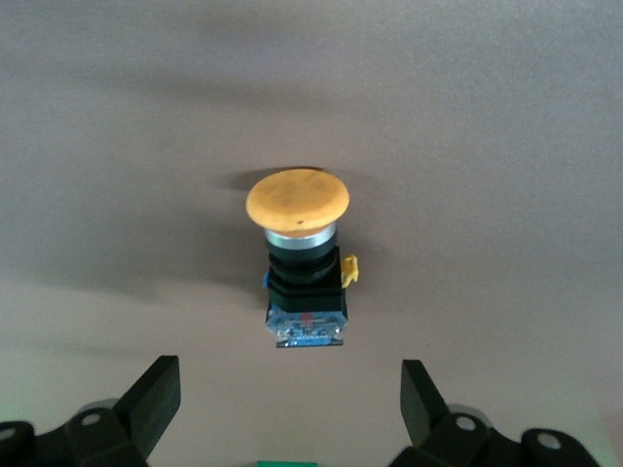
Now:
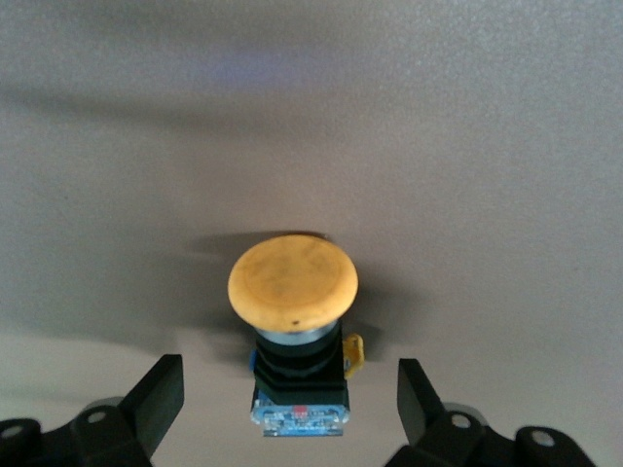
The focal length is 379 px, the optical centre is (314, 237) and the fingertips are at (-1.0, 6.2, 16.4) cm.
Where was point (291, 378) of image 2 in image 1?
[298, 285]
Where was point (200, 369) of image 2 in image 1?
[208, 315]
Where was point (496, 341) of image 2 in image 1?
[473, 266]
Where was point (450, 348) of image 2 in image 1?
[433, 273]
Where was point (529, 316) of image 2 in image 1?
[498, 241]
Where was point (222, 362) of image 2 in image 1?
[231, 302]
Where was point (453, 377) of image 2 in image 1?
[438, 301]
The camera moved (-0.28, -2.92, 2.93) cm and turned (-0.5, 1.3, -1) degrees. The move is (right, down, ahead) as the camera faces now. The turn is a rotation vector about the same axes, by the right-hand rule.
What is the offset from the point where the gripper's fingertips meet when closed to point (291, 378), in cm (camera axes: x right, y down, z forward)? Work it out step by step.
In image 1: (298, 285)
Lens distortion: small
Corrected for the turn = (298, 285) rotated by (0.5, -1.3, 1) degrees = (289, 281)
Parallax in y = 281 - 378 = -97 px
Pixels from centre = 281 - 237 = 44 px
Depth = (focal length × move down - pixels from centre × move ahead) / parallax = (379 × (-2.92) - 44 × 2.93) / (-97) = (-1106.68 - 128.92) / (-97) = -1235.6 / (-97) = 12.7 cm
Right of the camera = (x - centre x) × depth / focal length = (291 - 314) × 12.7 / 379 = -0.8 cm
Down from the camera = (y - centre y) × depth / focal length = (378 - 237) × 12.7 / 379 = 4.7 cm
Offset = (right, down, depth) - fingertips = (-0.8, 4.7, 12.7) - (-1.0, 6.2, 16.4) = (0.2, -1.5, -3.7) cm
Between the fingers? maybe
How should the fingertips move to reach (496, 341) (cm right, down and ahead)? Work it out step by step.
In image 1: (473, 266)
Lens distortion: small
Corrected for the turn = (473, 266) rotated by (0.5, -1.3, 1) degrees = (462, 265)
Parallax in y = 265 - 341 = -76 px
Pixels from centre = 265 - 237 = 28 px
Depth = (focal length × move down - pixels from centre × move ahead) / parallax = (379 × (-2.92) - 28 × 2.93) / (-76) = (-1106.68 - 82.04) / (-76) = -1188.72 / (-76) = 15.6 cm
Right of the camera = (x - centre x) × depth / focal length = (496 - 314) × 15.6 / 379 = 7.5 cm
Down from the camera = (y - centre y) × depth / focal length = (341 - 237) × 15.6 / 379 = 4.3 cm
Offset = (right, down, depth) - fingertips = (7.5, 4.3, 15.6) - (-1.0, 6.2, 16.4) = (8.5, -1.9, -0.8) cm
Between the fingers? no
